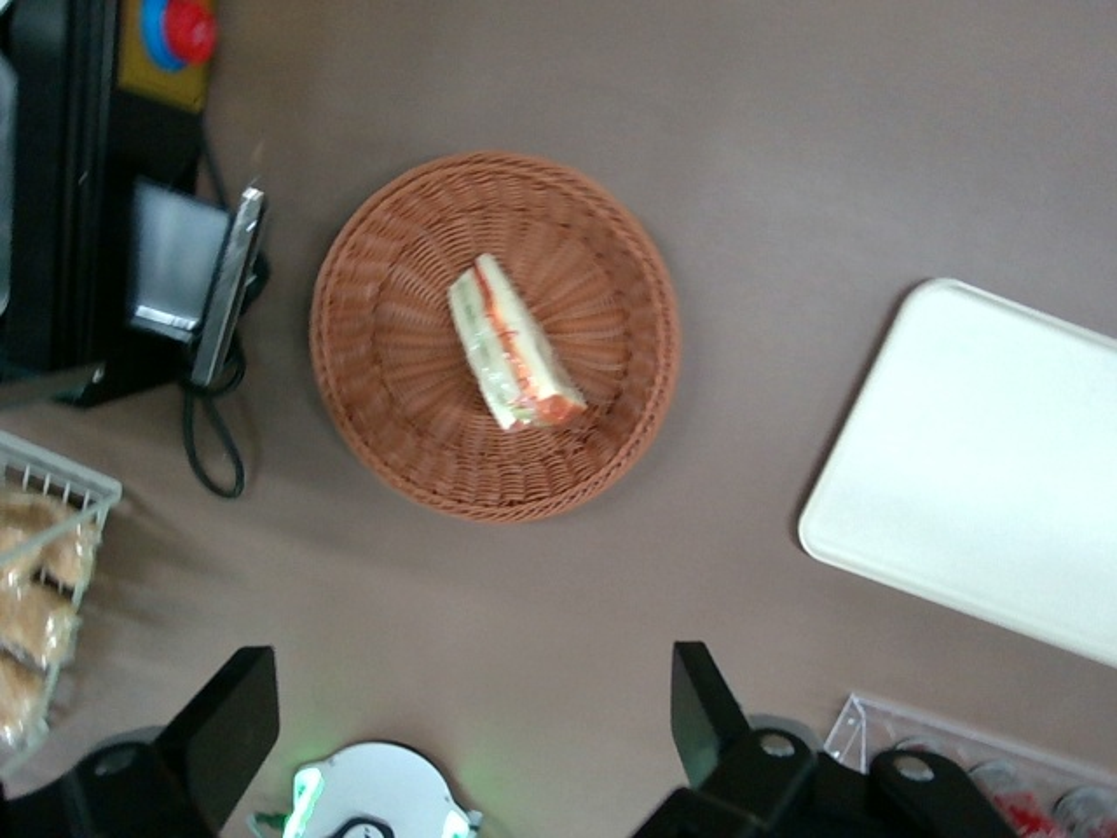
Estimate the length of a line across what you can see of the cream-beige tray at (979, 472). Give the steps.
Actual size ~ 27.3 cm
Endpoints: (951, 607), (1055, 318)
Apparent size = sqrt((1055 - 951)**2 + (607 - 318)**2) = 307 px
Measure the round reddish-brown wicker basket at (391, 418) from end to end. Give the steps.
Actual size ~ 29.1 cm
Endpoints: (350, 218), (639, 454)
Apparent size = sqrt((639 - 350)**2 + (454 - 218)**2) = 373 px
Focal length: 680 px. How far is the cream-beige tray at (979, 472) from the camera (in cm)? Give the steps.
Depth = focal length * actual size / apparent size = 680 * 27.3 / 307 = 60.5 cm
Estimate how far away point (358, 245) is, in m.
0.53
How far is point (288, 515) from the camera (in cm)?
64.6
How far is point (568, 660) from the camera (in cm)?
67.2
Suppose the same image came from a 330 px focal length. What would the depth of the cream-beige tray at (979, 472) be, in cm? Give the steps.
Depth = focal length * actual size / apparent size = 330 * 27.3 / 307 = 29.3 cm
